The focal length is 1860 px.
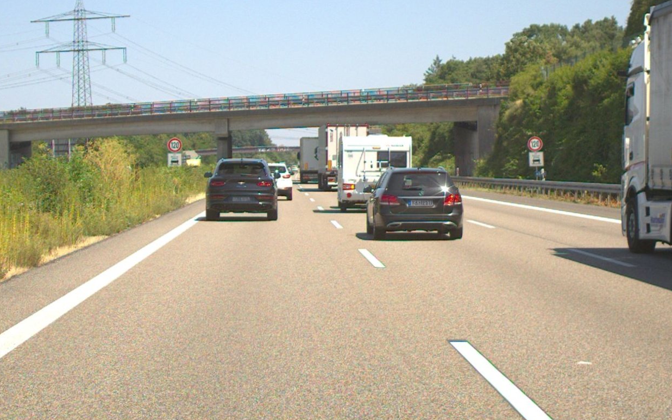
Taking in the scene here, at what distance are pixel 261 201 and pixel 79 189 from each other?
905 centimetres

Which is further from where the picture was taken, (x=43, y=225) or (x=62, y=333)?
(x=43, y=225)

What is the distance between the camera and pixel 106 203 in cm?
4247

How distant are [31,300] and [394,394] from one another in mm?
8966

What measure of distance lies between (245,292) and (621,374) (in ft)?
29.5

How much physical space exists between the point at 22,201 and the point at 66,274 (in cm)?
806

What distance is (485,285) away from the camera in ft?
77.2

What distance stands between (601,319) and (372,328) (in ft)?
8.40

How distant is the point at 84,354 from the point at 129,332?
1.96 metres

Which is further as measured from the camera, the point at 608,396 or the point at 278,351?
the point at 278,351

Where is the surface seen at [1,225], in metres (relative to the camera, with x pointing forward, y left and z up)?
(28.37, 5.12, -0.23)

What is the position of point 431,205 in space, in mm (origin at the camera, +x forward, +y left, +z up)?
(36294, -1865, 96)

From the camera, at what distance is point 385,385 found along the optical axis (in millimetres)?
12842

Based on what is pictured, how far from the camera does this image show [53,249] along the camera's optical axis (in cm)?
2829

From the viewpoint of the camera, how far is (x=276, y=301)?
20.5m

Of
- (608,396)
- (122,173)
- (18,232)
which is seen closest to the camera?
(608,396)

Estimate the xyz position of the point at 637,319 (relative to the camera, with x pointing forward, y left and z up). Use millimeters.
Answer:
(18380, -2956, -1065)

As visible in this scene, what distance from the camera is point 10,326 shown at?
17078mm

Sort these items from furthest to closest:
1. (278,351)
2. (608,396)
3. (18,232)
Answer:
(18,232) > (278,351) > (608,396)

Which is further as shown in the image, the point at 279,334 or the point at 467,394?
the point at 279,334

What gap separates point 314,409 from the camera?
37.7ft

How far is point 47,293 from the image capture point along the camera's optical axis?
70.7 ft

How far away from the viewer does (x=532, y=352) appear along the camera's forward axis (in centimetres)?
1510
